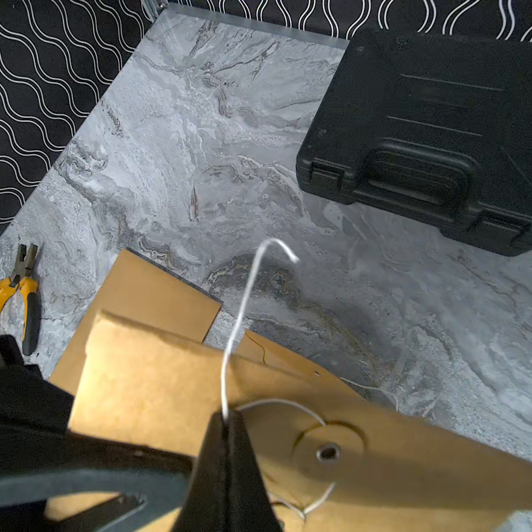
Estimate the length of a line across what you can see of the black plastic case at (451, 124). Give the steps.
Real size ≈ 19.3 cm
Edges: (420, 221), (480, 38)
Size in the image = √((480 − 420)² + (221 − 38)²) = 193 px
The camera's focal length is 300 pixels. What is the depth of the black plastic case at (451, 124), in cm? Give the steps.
Distance from the camera = focal length × real size / size in the image = 300 × 19.3 / 193 = 30.0 cm
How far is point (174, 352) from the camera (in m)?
0.087
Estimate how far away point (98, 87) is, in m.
0.613
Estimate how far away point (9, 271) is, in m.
0.490
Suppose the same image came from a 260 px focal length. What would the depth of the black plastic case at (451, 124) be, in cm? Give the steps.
Distance from the camera = focal length × real size / size in the image = 260 × 19.3 / 193 = 26.0 cm
